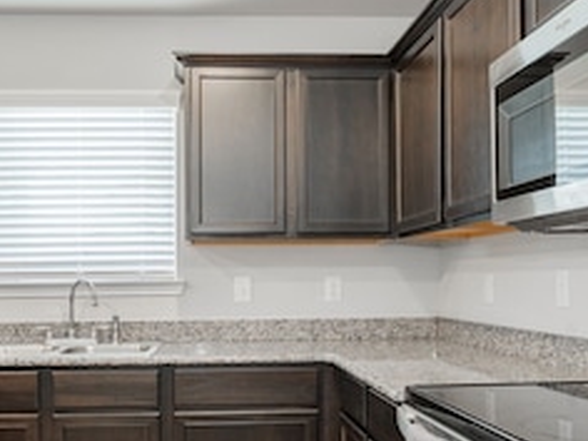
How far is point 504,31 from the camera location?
7.51 feet

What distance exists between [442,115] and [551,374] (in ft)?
3.18

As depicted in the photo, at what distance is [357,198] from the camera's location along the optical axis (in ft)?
11.7

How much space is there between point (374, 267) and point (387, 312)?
223 millimetres

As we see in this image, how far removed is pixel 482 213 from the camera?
249cm

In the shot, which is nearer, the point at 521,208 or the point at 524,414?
the point at 524,414

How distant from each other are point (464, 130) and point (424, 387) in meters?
0.95

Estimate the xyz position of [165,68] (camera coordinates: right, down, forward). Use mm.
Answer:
(-615, -712, 3852)

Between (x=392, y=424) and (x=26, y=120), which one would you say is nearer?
(x=392, y=424)

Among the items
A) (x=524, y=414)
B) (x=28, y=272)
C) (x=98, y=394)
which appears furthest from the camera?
(x=28, y=272)

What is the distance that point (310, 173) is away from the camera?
3552 mm

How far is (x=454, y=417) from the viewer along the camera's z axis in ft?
5.54

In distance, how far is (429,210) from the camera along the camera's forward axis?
9.85 ft

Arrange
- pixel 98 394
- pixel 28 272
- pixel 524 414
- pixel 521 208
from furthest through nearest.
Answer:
pixel 28 272
pixel 98 394
pixel 521 208
pixel 524 414

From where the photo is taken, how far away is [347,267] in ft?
12.7

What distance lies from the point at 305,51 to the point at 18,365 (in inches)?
78.1

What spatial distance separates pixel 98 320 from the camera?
3711mm

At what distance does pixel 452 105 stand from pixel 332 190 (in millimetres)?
895

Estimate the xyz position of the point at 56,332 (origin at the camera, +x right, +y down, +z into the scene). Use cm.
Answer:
(-111, 52, 364)

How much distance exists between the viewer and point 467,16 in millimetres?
2622

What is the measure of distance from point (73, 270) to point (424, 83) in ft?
5.91

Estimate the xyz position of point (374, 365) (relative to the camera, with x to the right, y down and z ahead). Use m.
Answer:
(0.27, 0.50, 2.76)

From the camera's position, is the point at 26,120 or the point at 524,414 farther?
the point at 26,120
